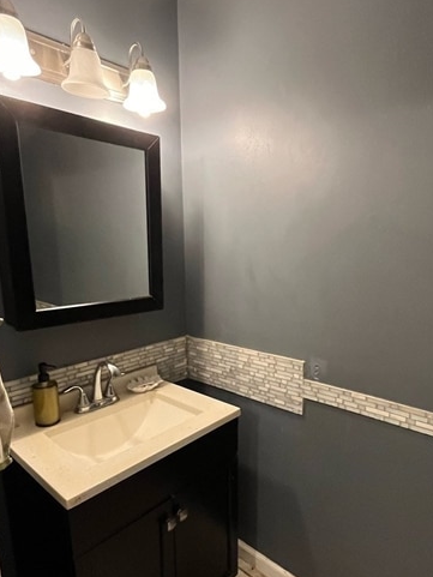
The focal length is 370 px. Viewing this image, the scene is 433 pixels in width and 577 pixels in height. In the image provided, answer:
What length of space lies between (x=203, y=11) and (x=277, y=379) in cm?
138

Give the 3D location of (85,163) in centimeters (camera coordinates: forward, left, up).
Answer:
(129, 42, 40)

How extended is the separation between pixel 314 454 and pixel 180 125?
4.52 ft

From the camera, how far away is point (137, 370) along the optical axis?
1506mm

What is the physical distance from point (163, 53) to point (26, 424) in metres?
1.42

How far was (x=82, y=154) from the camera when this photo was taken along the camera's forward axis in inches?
50.2

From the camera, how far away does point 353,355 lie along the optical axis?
117cm

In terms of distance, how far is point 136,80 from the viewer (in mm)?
1267

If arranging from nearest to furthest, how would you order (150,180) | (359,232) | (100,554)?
1. (100,554)
2. (359,232)
3. (150,180)

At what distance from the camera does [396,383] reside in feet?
3.56

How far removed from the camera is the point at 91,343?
1.38 meters

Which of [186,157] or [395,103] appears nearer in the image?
[395,103]

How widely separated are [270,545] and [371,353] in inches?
38.2

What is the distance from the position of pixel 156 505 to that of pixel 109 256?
84cm

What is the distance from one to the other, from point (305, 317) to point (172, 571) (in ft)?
3.05

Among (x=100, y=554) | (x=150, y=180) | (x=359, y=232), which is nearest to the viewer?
(x=100, y=554)

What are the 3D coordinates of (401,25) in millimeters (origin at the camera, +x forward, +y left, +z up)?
(1035, -494, 689)

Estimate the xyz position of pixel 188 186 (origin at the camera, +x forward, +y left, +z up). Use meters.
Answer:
(1.59, 0.11, 0.41)

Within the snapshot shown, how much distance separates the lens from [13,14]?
1017 millimetres

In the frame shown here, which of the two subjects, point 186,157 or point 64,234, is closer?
point 64,234

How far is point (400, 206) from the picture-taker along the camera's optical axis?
3.47ft

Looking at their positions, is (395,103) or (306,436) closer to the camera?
(395,103)

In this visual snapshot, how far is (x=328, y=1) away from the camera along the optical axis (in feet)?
3.80
